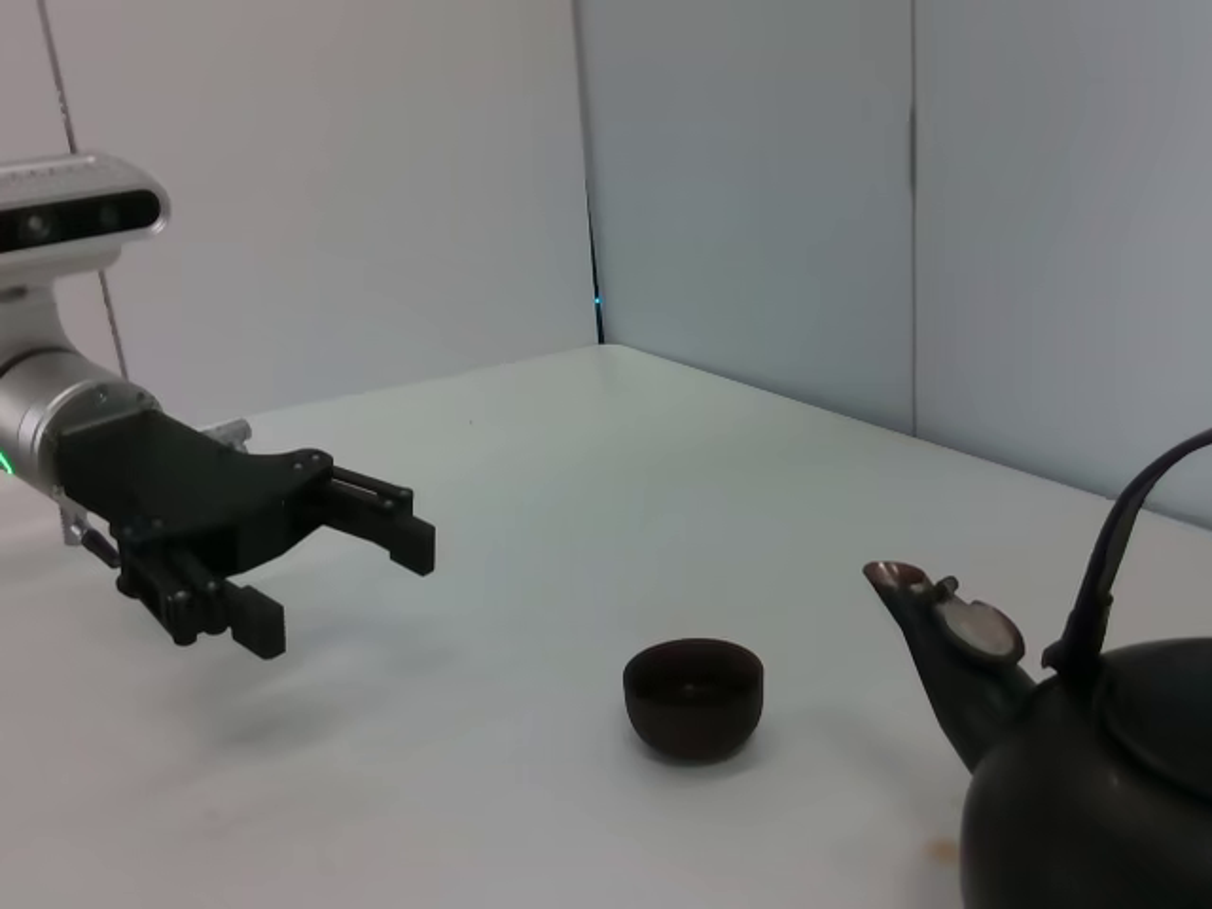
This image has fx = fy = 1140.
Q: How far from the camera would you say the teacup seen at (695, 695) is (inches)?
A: About 17.1 in
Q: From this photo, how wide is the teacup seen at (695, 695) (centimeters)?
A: About 4.9 cm
